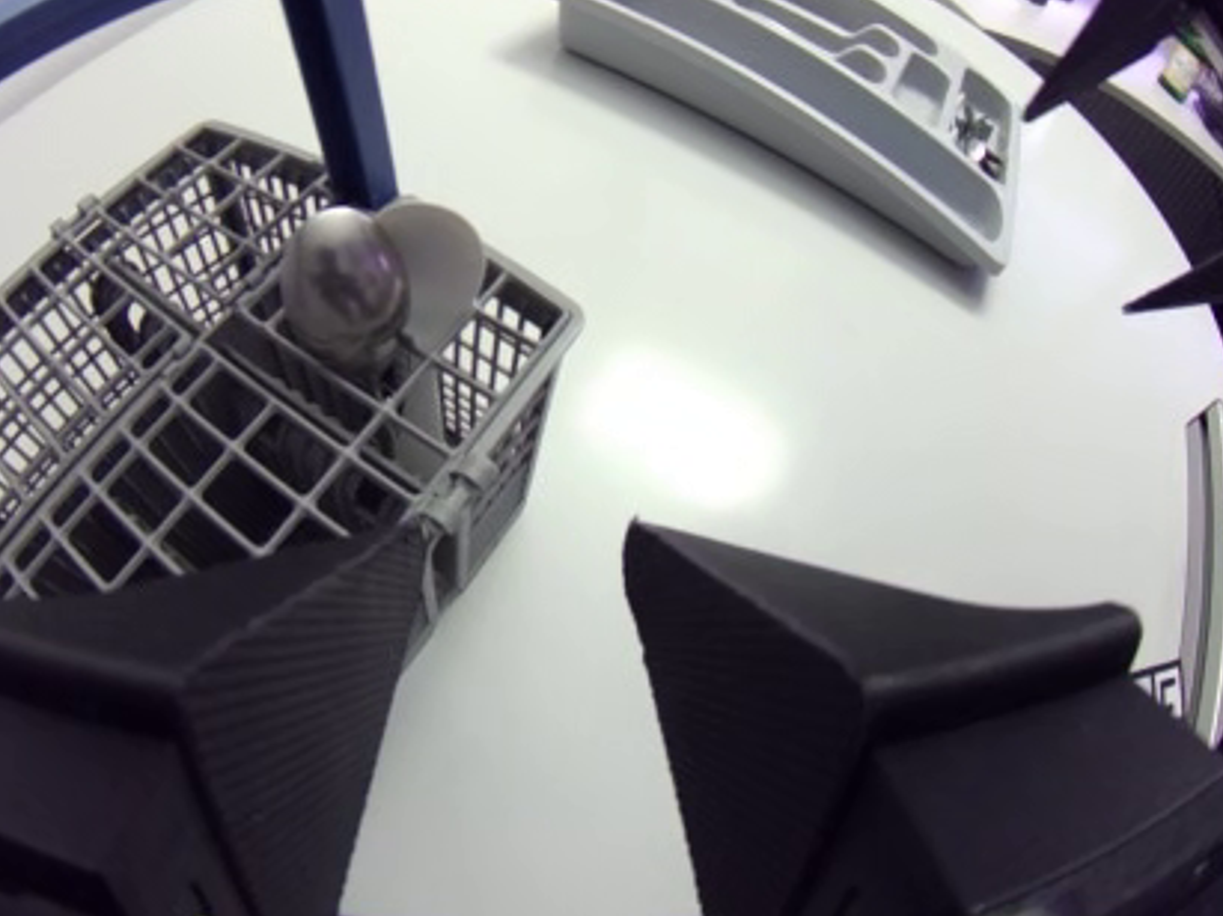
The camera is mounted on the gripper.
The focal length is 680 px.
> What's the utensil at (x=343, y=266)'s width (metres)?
0.028 m
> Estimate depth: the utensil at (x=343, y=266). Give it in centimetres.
13.3 cm
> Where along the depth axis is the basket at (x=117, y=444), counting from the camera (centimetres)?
13.6 cm
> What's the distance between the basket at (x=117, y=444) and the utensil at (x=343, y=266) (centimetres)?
7.0 cm
